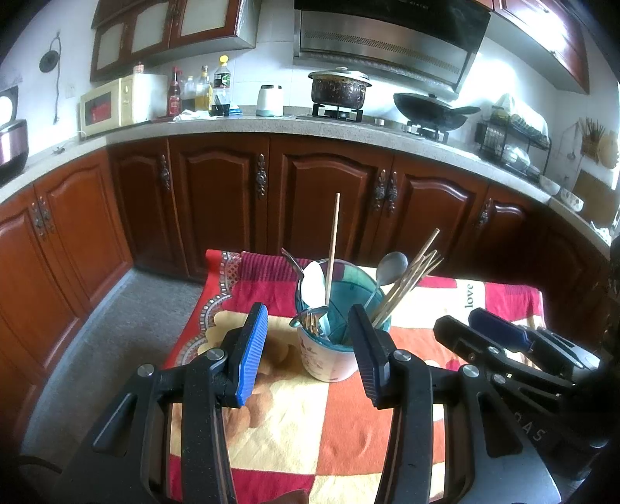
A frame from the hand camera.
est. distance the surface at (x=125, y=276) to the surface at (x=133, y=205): 43.1 centimetres
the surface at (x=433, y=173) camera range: 68.3 centimetres
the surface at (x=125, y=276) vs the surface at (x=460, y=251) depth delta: 21.2 centimetres
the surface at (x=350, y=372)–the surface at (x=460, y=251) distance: 79.5 centimetres
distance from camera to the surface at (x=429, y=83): 87.6 centimetres
